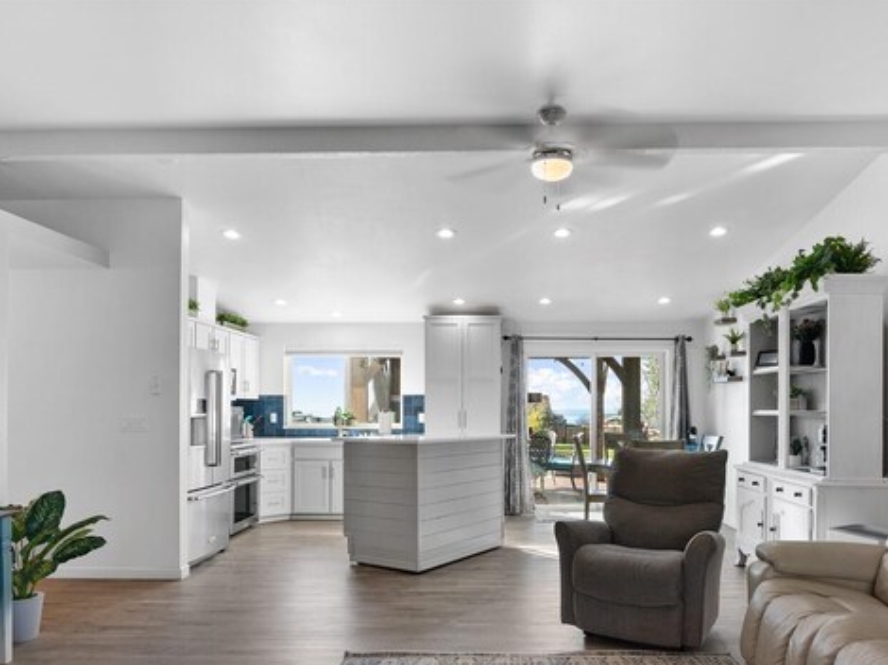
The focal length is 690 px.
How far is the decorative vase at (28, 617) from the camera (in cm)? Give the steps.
Endpoints: (29, 596), (26, 643)
Real size ≈ 24.5 cm
Size in pixels = √((29 − 26)² + (643 − 596)²) = 47 px
Distance from the camera = focal length × real size ÷ size in pixels = 690 × 24.5 ÷ 47 = 359.7 cm
